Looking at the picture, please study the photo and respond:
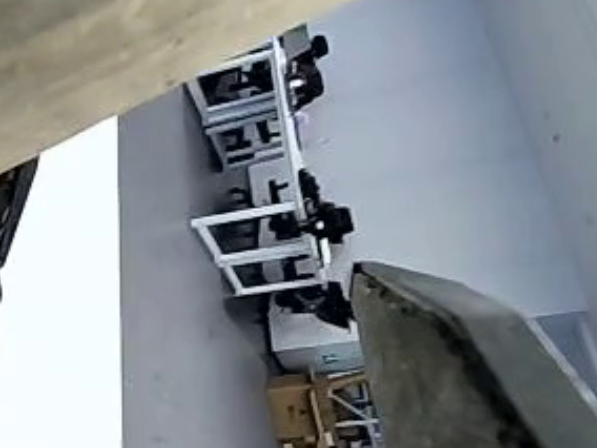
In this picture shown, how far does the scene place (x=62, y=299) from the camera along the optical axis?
451 mm

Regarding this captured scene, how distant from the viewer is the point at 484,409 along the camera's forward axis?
6.5 centimetres

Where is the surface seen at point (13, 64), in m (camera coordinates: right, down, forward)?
(-0.030, -0.017, 0.065)

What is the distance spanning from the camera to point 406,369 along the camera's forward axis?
8.2 cm

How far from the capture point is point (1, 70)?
6.5 cm

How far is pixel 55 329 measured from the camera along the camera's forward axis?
433mm

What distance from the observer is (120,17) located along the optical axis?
0.07 meters

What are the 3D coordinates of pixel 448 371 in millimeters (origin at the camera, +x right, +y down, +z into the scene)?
(15, 16, 71)

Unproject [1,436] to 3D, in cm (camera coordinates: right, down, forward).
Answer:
(-17.1, 12.3, 34.2)

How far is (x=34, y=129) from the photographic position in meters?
0.09

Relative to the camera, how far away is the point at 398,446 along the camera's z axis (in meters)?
0.09

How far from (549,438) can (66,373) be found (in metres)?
0.43

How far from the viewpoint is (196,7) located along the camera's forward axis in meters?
0.07
